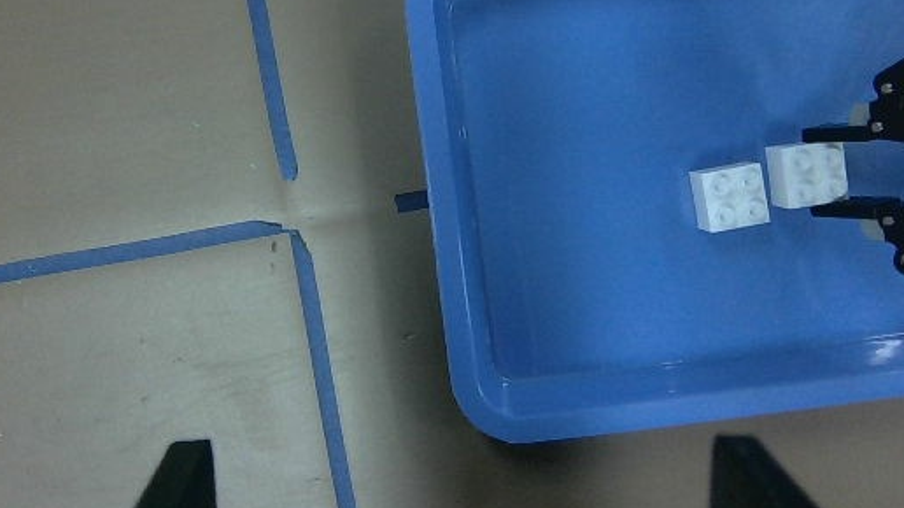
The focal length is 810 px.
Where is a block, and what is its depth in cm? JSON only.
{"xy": [727, 195], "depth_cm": 42.9}
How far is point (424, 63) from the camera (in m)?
0.415
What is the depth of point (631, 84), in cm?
44.7
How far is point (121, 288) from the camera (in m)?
0.452
